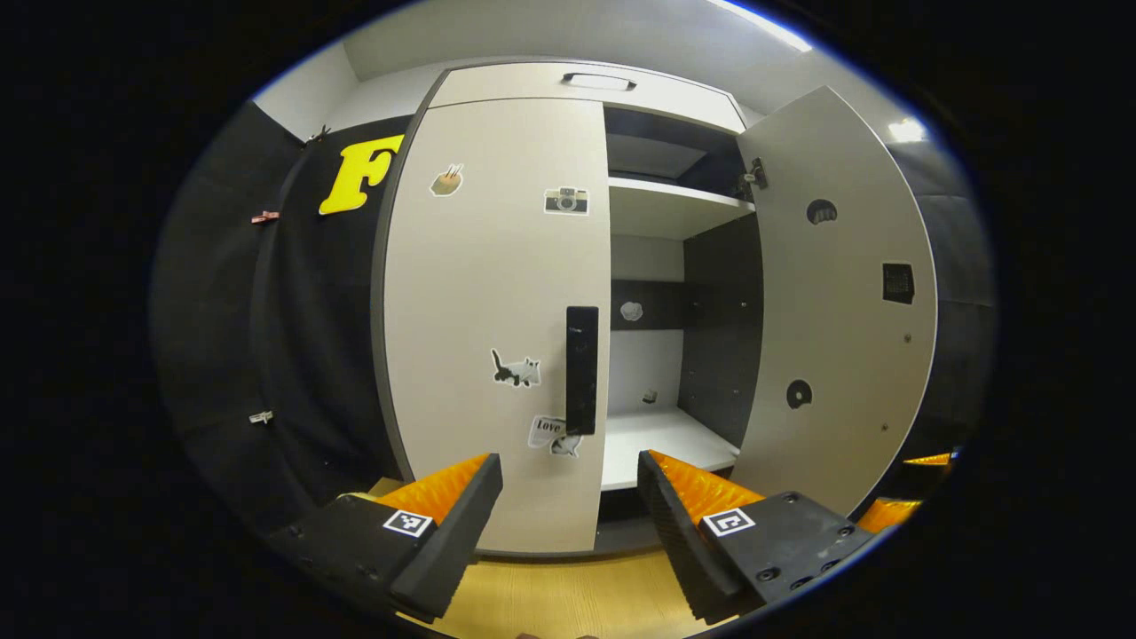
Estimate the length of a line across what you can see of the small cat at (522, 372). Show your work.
Actual size ~ 4.7 cm
Edge pixels: (494, 365), (538, 376)
Apparent size = sqrt((538 - 494)**2 + (376 - 365)**2) = 45 px
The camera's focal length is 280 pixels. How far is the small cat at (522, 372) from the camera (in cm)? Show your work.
Depth = focal length * actual size / apparent size = 280 * 4.7 / 45 = 29.2 cm
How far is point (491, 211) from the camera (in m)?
0.28
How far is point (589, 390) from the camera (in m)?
0.26
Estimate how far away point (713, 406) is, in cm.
48.6
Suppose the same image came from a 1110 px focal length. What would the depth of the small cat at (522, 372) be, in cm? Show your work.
Depth = focal length * actual size / apparent size = 1110 * 4.7 / 45 = 115.9 cm
